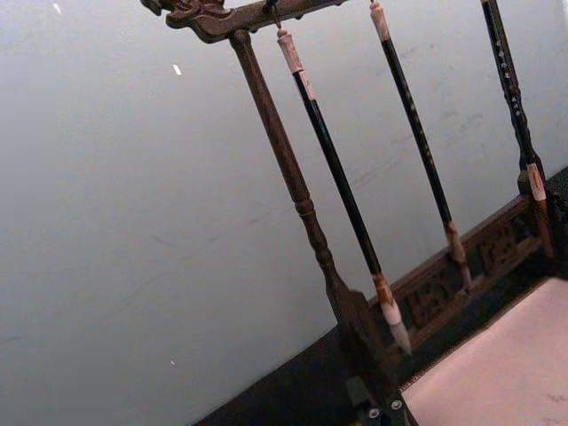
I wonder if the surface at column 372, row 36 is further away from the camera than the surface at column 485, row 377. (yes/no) Yes
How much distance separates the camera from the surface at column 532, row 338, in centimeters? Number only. 24.6
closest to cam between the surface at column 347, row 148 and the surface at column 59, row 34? surface at column 59, row 34
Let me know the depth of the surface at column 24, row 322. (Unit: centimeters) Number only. 33.2
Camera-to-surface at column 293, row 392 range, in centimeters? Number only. 32.9
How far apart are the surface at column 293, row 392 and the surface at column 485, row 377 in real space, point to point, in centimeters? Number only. 16.9
